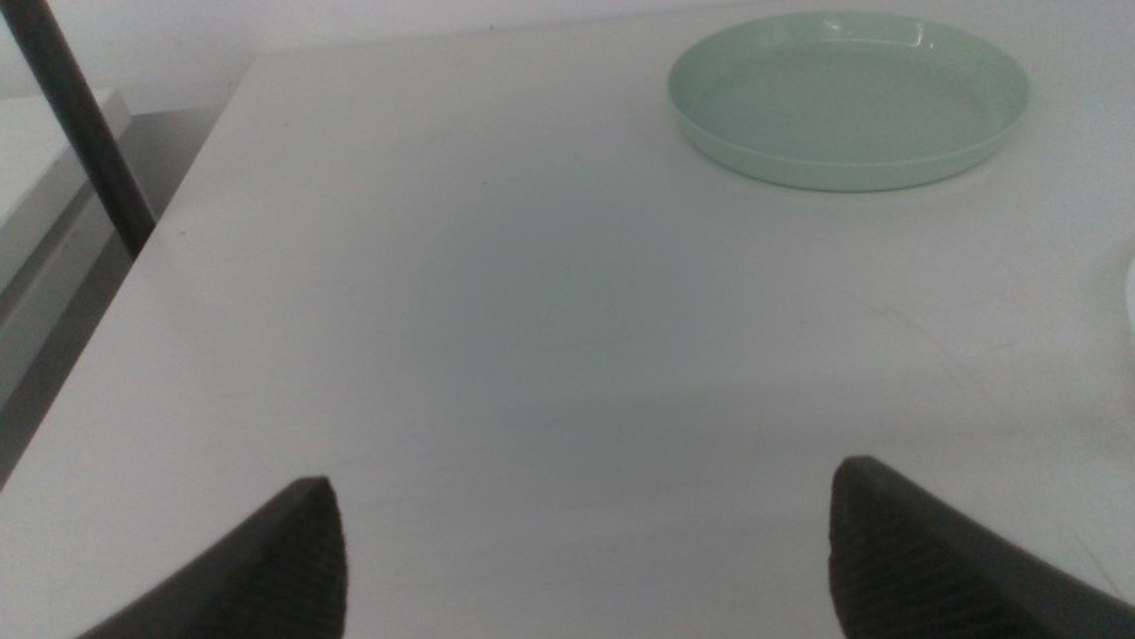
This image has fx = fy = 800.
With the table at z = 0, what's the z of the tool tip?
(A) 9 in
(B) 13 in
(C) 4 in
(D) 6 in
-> C
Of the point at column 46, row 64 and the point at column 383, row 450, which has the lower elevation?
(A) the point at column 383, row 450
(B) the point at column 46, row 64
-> A
